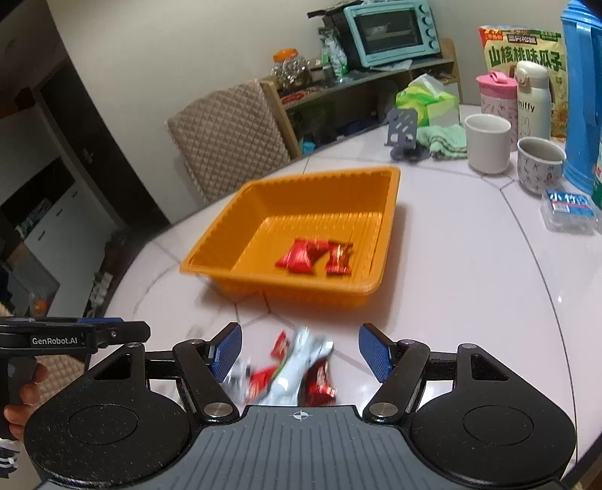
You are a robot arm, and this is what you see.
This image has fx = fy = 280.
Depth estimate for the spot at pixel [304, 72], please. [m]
1.018 m
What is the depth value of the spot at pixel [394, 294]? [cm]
30.7 cm
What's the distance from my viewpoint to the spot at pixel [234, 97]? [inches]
39.0 in
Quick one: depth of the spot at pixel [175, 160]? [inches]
50.4 in
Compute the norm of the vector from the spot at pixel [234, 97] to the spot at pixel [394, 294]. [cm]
105.4 cm
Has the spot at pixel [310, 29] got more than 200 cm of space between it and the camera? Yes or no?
no
